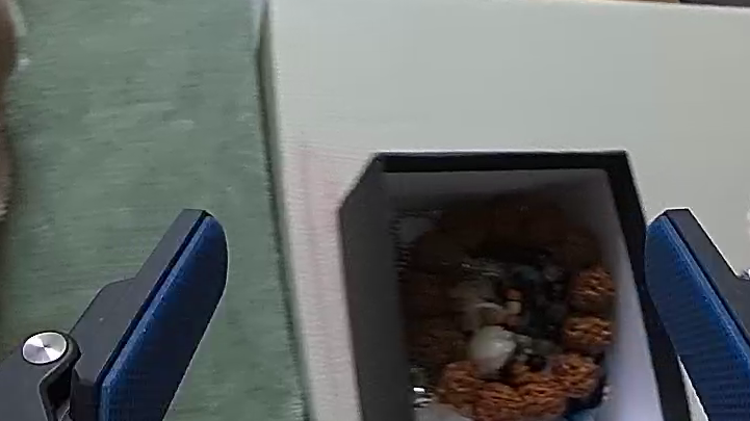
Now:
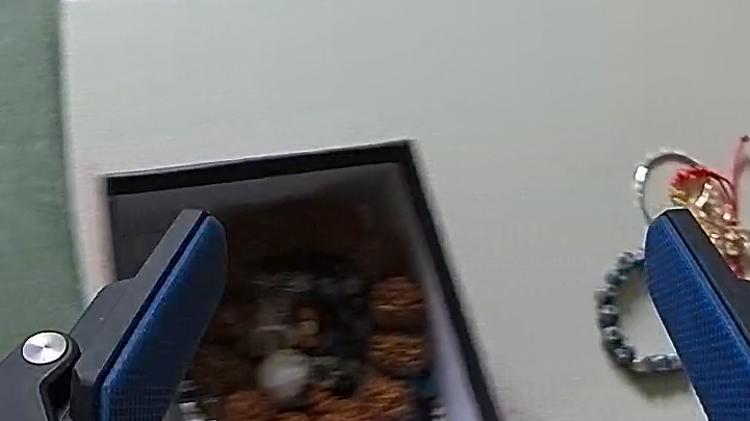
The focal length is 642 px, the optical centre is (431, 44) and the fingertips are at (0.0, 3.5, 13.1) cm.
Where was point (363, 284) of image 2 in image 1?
[563, 272]
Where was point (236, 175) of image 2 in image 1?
[482, 166]
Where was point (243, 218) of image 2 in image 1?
[469, 206]
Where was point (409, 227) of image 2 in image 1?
[610, 225]
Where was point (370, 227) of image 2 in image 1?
[571, 223]
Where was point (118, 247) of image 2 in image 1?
[343, 224]
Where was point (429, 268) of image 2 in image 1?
[623, 262]
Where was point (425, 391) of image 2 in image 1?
[602, 370]
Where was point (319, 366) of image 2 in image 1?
[519, 343]
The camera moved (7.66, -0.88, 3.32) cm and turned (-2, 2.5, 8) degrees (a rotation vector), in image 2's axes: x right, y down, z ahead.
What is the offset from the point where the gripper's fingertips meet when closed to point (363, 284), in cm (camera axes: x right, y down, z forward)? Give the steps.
In image 1: (563, 272)
Lens distortion: too large to triangulate
Depth by eye ≈ 21.0 cm
Right of the camera ≈ -2.3 cm
Down from the camera ≈ 8.3 cm
Offset = (right, down, depth) - fingertips = (-2.3, 8.3, 21.0) - (0.0, 3.5, 13.1) = (-2.3, 4.8, 7.9) cm
If I closed now, would that point be between the fingertips? no
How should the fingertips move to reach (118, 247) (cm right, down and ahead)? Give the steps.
In image 1: (343, 224)
Lens distortion: too large to triangulate
Depth by eye ≈ 17.1 cm
Right of the camera ≈ -9.5 cm
Down from the camera ≈ 6.2 cm
Offset = (right, down, depth) - fingertips = (-9.5, 6.2, 17.1) - (0.0, 3.5, 13.1) = (-9.5, 2.7, 4.0) cm
If I closed now, would that point be between the fingertips? no
